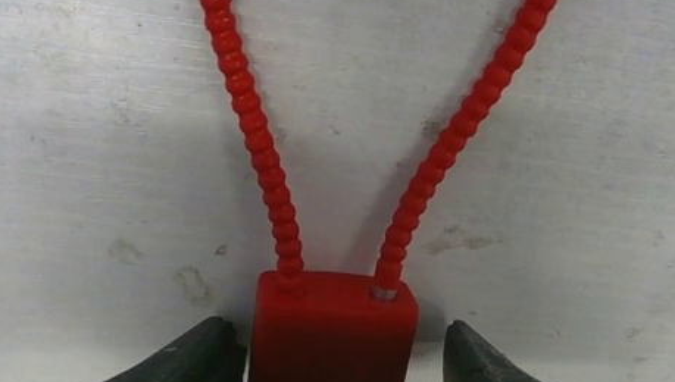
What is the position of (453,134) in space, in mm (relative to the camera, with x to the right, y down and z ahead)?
(23, -11, 124)

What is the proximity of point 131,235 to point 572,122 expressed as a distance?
0.10 m

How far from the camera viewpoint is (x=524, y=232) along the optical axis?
13.8cm

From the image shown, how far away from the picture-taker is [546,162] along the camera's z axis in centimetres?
13.1

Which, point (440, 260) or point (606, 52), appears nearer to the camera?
point (606, 52)

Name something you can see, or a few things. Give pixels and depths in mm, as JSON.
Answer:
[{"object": "small red padlock", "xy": [331, 370], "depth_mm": 134}]

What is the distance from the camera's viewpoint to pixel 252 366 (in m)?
0.13

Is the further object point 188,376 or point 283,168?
point 283,168

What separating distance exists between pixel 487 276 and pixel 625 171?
37 millimetres

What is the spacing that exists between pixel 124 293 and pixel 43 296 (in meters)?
0.02

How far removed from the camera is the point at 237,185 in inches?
5.23

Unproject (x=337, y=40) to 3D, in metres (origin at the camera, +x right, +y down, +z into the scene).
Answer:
(0.000, -0.027, 0.120)

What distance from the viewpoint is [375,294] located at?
0.13m

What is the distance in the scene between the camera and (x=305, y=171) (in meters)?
0.13

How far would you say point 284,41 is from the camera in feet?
0.39

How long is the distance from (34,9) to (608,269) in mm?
128

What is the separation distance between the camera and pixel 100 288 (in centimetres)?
14.4
